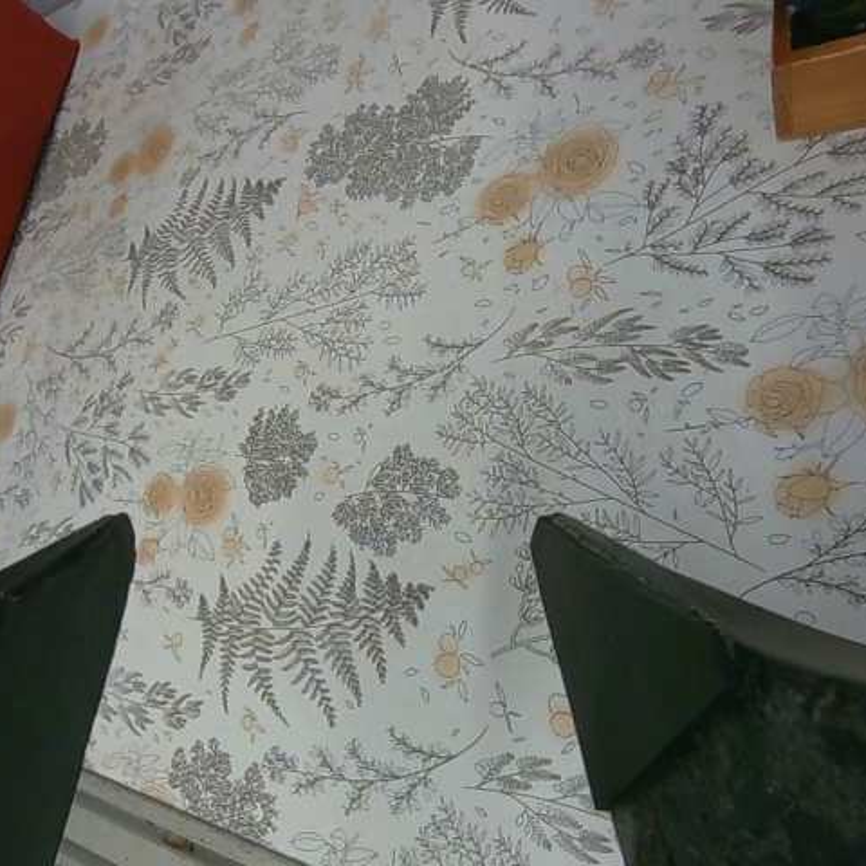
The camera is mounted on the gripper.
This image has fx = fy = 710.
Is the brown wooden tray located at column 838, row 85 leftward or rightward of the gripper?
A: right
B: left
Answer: A: right
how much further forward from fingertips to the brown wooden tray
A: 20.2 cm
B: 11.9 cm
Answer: A: 20.2 cm
